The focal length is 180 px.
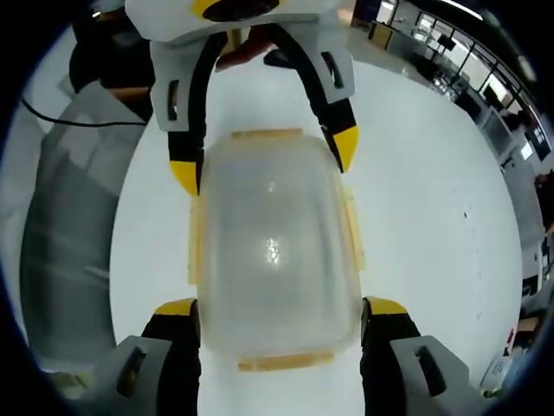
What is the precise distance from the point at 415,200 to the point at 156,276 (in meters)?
0.352

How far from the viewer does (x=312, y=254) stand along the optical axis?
0.148 meters

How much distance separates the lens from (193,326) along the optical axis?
70 mm

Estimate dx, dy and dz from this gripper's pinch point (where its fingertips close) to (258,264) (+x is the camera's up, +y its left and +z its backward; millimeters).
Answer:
(14, 29, -17)

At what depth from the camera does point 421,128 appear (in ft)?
0.909

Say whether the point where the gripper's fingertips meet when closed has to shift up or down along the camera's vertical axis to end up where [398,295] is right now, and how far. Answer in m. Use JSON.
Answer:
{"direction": "down", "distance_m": 0.041}

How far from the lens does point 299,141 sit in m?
0.183

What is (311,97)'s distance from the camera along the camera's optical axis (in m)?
0.102

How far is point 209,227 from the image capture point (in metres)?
0.155

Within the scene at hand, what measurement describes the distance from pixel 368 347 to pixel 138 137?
1.351 ft

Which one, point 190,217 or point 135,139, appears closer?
point 190,217

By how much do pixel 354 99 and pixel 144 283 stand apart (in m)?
0.449

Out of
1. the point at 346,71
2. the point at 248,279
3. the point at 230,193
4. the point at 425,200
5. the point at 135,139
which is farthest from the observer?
the point at 135,139

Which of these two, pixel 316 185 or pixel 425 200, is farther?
pixel 425 200

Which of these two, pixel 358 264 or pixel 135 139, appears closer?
pixel 358 264

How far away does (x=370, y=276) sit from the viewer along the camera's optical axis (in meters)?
0.176

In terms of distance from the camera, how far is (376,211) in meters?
0.204

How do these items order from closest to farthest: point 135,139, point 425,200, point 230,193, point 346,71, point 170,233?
point 346,71, point 230,193, point 170,233, point 425,200, point 135,139

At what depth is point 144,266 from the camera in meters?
0.169

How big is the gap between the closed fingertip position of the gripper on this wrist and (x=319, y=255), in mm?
36

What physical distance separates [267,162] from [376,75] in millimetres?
474

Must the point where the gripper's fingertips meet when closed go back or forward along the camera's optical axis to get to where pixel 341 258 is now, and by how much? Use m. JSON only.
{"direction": "forward", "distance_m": 0.019}

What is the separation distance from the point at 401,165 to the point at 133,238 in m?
0.394

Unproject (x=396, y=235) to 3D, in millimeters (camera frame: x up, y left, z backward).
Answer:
(-27, -145, -194)

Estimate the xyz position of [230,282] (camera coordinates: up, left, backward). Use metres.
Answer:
(-0.056, 0.040, -0.139)

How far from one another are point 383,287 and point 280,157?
0.181 m

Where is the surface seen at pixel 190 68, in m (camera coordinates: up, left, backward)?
(0.081, 0.051, -0.069)
